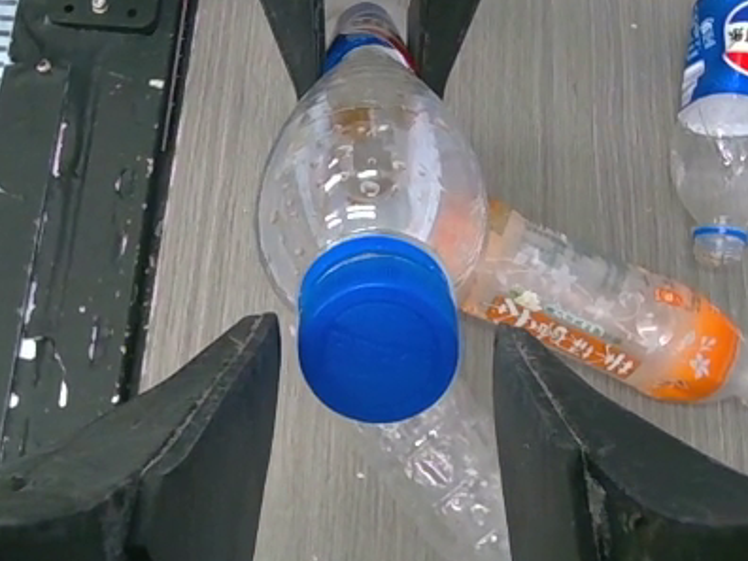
[request] Coming at the round blue cap at 378,312 from the side opposite the bottle at 730,136: is that the right or left in the camera image?
[reply] left
[request] Scanning this photo from top to bottom, which of the round blue cap at 378,312 or the bottle at 730,136 do you reach last?
[reply] the round blue cap
[request] If the bottle at 730,136 rolls and bumps the round blue cap at 378,312, does the round blue cap at 378,312 get pushed left or right as the camera sees it?
[reply] left
[request] Suppose the round blue cap at 378,312 gets the label 'smaller item' and the bottle at 730,136 gets 'larger item'. Is that labeling mistaken?
[reply] no
[request] Taking image rows numbered from the bottom, is the row of the round blue cap at 378,312 minus the row of the bottle at 730,136 positive or negative?
[reply] negative
